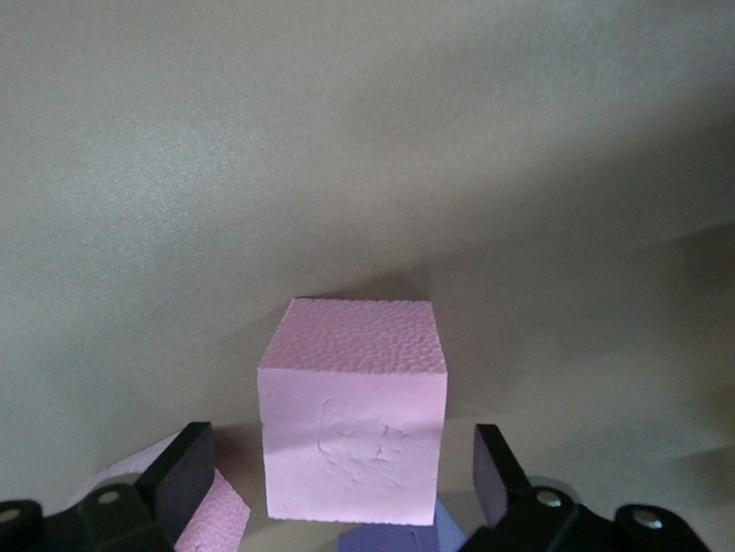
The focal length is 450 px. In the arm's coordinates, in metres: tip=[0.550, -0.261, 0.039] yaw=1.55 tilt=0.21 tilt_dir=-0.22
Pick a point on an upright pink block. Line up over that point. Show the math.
Upright pink block: pixel (353, 420)
Spot straight below the gripper: (343, 449)
Error right in the picture: about 0.006 m
Error up in the picture: about 0.022 m
Picture right, in the arm's axes = (cos(yaw), sin(yaw)) = (cos(1.55), sin(1.55)) = (0.021, 1.000)
Picture up, in the arm's axes = (-sin(yaw), cos(yaw)) = (-1.000, 0.021)
Move = error right * picture right + error up * picture up = 0.006 * (0.021, 1.000) + 0.022 * (-1.000, 0.021) = (-0.022, 0.006) m
Target = tip + move = (0.550, -0.261) + (-0.022, 0.006) = (0.528, -0.255) m
Length of the move = sqrt((-0.022)^2 + 0.006^2) = 0.023 m
Lined up before moving (within 0.02 m)? 0.023 >= 0.02, so no
